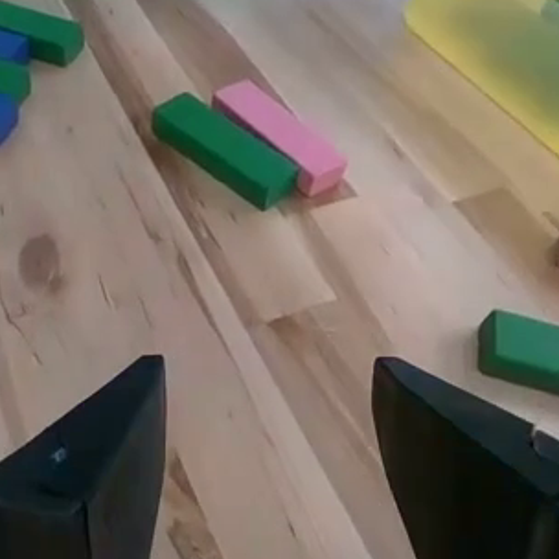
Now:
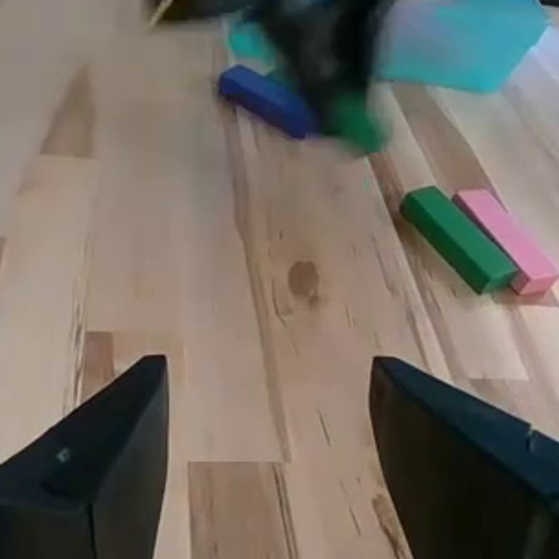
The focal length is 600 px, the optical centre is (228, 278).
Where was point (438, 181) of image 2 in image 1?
[195, 83]
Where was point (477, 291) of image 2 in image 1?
[259, 207]
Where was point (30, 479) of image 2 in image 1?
on the gripper
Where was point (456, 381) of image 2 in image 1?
[252, 331]
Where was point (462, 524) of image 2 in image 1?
on the gripper
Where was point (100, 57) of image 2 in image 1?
out of view
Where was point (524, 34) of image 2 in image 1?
out of view
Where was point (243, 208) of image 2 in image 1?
out of view
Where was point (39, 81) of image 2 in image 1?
out of view
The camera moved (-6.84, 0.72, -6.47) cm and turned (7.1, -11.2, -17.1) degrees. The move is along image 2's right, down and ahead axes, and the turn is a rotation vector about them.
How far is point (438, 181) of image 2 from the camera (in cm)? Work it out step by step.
Match in image 1: (195, 83)
Lens distortion: small
With the camera's turn undone = (195, 83) rotated by (-7.1, 11.2, 17.1) degrees = (358, 175)
Disparity in x = 358 - 438 = -80 px
Pixels from centre = 358 - 228 = 130 px
Depth = (focal length * move right - pixels from centre * move ahead) / disparity = (600 * (-6.84) - 130 * (-6.47)) / (-80) = (-4104 - (-841.1)) / (-80) = -3262.9 / (-80) = 40.8 cm
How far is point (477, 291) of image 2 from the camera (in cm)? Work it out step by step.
Match in image 1: (259, 207)
Lens distortion: small
With the camera's turn undone = (259, 207) rotated by (-7.1, 11.2, 17.1) degrees = (386, 310)
Disparity in x = 386 - 477 = -91 px
Pixels from centre = 386 - 228 = 158 px
Depth = (focal length * move right - pixels from centre * move ahead) / disparity = (600 * (-6.84) - 158 * (-6.47)) / (-91) = (-4104 - (-1022.26)) / (-91) = -3081.74 / (-91) = 33.9 cm
